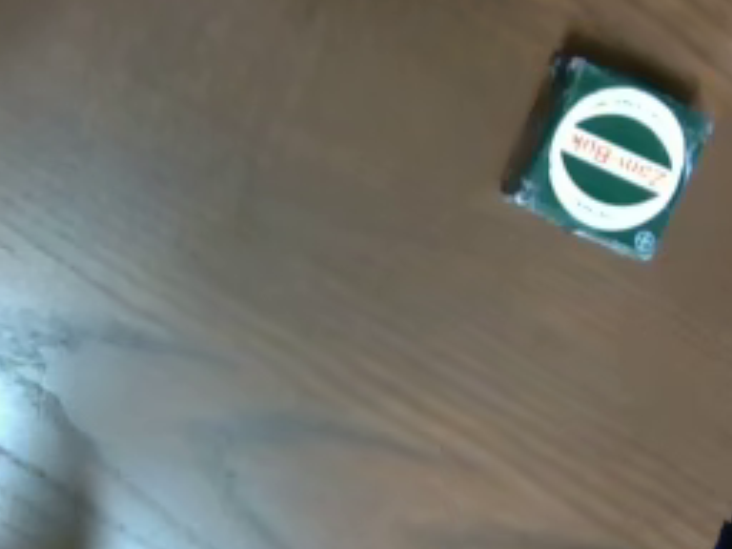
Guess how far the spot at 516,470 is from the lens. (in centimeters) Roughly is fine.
42 cm.
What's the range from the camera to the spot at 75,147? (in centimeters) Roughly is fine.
36 cm.
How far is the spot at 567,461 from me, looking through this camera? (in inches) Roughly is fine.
17 in.
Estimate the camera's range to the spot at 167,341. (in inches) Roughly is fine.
15 in.
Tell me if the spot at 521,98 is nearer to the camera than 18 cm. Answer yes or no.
No.
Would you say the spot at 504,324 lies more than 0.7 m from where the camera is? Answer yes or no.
No.
